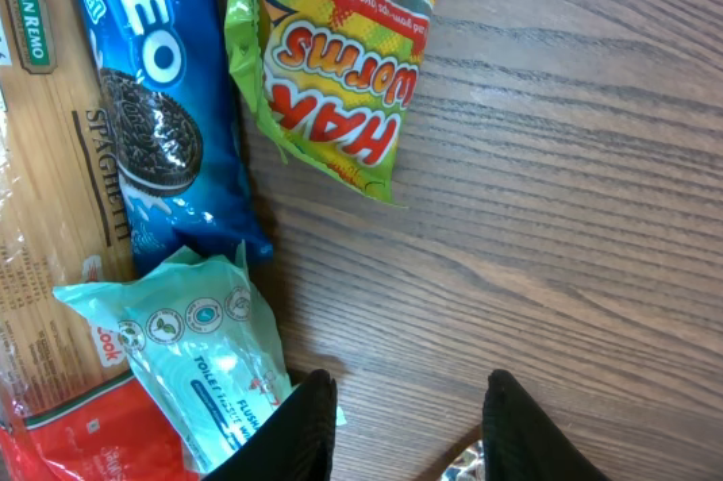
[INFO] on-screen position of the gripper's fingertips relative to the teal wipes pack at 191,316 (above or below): below
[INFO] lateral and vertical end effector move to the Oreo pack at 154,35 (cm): left: 9, up: 7
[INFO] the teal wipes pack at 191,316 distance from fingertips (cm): 11
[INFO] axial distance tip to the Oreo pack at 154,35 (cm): 9
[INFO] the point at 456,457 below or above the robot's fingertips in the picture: below
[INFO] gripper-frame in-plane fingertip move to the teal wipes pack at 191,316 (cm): left: 8, down: 3
